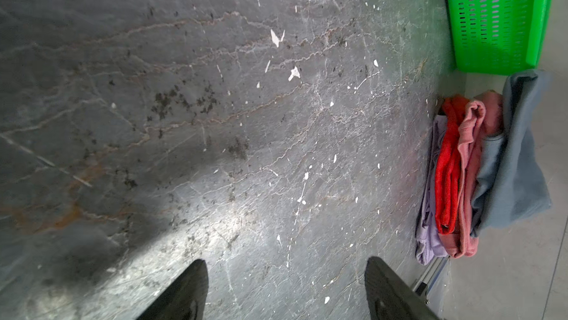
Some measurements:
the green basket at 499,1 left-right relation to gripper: Right
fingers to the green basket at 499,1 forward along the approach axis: 258 mm
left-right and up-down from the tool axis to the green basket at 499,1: Right 274 mm, then up 125 mm
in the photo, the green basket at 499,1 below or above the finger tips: Above
